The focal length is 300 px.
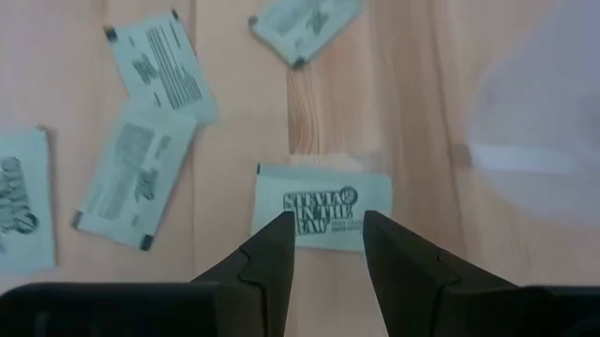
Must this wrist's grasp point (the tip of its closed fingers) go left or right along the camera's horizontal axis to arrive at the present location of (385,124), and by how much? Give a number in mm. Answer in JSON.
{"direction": "right", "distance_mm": 30}

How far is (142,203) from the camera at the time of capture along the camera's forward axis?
13.5 centimetres

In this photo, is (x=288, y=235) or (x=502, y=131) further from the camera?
(x=502, y=131)

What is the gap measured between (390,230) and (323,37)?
0.353 feet

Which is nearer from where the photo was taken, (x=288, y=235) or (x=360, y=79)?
(x=288, y=235)

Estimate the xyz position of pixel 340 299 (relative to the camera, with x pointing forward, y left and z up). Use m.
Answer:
(0.133, -0.017, -0.056)

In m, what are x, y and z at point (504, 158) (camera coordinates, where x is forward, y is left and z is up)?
(0.148, -0.099, 0.006)

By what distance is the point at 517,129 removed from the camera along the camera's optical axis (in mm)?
151

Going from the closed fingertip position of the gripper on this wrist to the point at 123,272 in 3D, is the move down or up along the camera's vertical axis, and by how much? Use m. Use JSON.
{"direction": "down", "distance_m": 0.025}

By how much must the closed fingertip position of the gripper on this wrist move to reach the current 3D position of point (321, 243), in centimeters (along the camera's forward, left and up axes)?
(2.8, 0.2, -1.4)

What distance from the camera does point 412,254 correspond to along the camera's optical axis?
0.073m

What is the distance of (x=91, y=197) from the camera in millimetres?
135

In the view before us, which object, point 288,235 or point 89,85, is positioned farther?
point 89,85

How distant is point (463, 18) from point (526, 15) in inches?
1.39

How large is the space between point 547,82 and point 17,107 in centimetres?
26.0

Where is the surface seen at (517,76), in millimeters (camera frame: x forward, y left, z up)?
(156, -111, 49)

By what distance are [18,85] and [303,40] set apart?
13.6 centimetres

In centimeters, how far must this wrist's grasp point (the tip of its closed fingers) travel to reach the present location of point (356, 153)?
4.7

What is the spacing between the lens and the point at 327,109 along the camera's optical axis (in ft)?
0.483

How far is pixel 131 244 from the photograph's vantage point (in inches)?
5.20

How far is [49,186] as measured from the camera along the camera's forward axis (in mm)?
134

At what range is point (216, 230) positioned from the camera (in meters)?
0.135

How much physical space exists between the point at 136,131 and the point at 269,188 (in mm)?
67

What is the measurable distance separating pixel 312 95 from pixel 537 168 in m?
0.116

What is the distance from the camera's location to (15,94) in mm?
140
